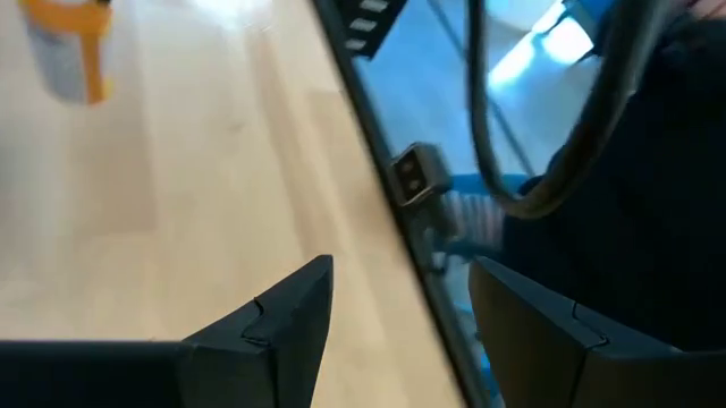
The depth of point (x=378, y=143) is 15 inches.
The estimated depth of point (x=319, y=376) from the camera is 10 inches.
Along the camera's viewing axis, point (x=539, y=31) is 130 inches out.
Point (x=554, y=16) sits 127 inches from the camera.
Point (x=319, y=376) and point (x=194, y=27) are 13 inches apart.
